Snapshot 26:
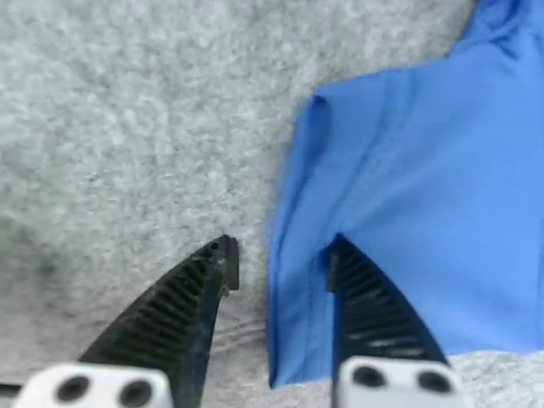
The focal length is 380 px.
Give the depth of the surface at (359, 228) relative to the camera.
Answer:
Depth: 11.7cm.
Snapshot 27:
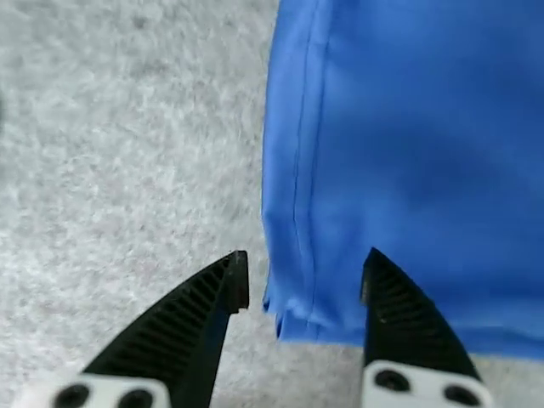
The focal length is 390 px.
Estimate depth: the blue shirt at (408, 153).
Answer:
It's roughly 14.4cm from the lens.
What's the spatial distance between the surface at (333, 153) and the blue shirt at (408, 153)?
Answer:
Somewhere around 2.8cm.
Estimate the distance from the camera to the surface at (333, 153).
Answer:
Its depth is about 14.4cm.
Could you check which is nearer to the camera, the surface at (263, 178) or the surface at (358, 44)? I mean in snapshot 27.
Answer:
That would be the surface at (358, 44).
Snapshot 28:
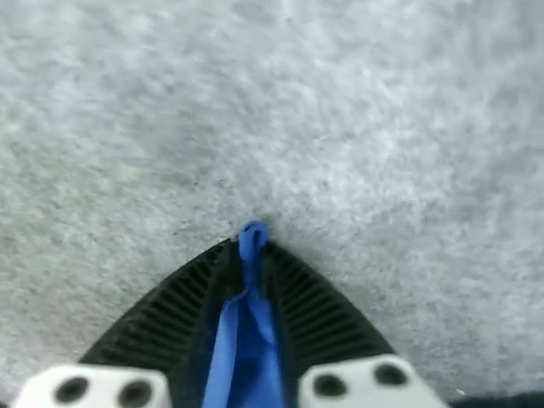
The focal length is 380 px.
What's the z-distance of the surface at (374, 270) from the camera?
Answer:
Approximately 13.6cm.
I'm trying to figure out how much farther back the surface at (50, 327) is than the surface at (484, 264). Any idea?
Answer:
5.5cm, approximately.
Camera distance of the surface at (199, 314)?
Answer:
Roughly 9.7cm from the viewpoint.
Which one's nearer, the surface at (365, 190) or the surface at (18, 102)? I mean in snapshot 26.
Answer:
the surface at (18, 102)
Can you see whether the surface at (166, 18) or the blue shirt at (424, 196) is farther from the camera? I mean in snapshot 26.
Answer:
That's the blue shirt at (424, 196).
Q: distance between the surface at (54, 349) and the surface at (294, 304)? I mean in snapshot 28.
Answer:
I get 15.4cm.
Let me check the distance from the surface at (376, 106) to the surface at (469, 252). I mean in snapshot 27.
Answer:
7.6cm
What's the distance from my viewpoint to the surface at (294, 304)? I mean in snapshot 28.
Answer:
Roughly 10.2cm from the viewpoint.
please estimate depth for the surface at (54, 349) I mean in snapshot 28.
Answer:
Looks like 19.4cm.
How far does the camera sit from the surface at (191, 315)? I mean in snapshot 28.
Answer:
Maybe 9.6cm.
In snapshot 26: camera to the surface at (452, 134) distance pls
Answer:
Depth: 10.7cm.
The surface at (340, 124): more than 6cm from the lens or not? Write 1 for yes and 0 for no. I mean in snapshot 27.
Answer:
1
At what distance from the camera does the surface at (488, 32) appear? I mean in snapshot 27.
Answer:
That's 12.5cm.
